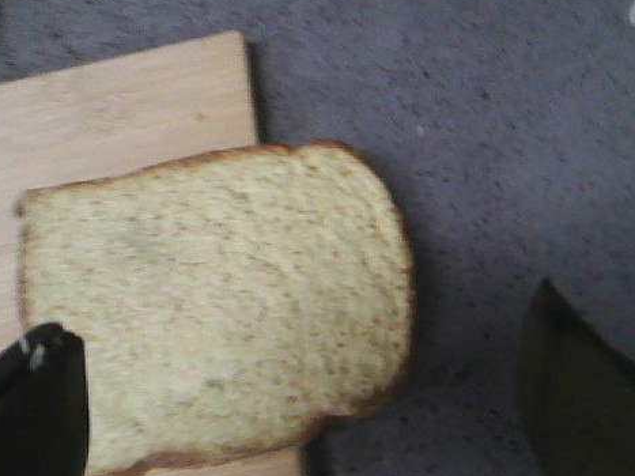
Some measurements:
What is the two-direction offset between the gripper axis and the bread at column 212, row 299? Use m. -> It's 0.031 m to the left and 0.059 m down in the gripper's frame.
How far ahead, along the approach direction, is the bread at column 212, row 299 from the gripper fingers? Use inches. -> Something like 4.8 in.
